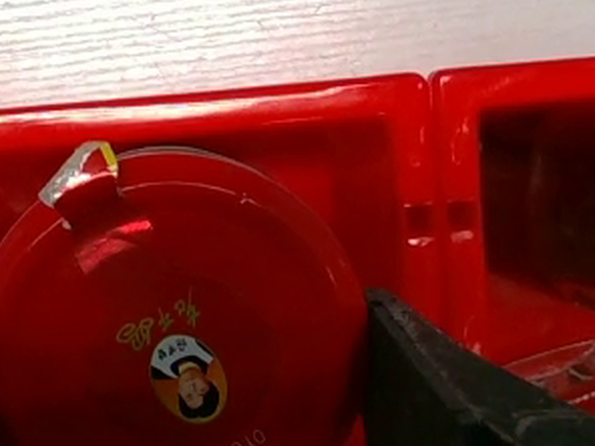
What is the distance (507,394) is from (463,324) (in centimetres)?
10.2

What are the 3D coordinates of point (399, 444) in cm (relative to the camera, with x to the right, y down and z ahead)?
(1.4, 3.2, 11.7)

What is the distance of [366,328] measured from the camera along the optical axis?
5.27 inches

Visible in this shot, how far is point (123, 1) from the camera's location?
0.25 m

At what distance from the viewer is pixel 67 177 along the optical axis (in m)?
0.12

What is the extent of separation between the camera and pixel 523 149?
241mm

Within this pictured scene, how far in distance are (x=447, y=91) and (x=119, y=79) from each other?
11.5cm

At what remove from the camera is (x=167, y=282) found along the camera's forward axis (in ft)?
0.40

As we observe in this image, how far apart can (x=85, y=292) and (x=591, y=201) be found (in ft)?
0.54

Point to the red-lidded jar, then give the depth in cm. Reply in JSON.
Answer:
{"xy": [165, 340], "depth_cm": 12.4}

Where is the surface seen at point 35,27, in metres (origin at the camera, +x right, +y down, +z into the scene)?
(-0.085, -0.064, 0.248)

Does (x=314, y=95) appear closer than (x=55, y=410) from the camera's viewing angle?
No

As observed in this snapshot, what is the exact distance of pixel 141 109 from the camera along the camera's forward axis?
7.21 inches

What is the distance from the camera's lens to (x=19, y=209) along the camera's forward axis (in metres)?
0.19

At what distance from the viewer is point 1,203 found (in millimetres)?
183

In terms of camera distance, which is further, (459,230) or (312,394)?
(459,230)

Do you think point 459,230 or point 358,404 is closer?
point 358,404

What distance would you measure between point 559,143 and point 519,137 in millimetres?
11
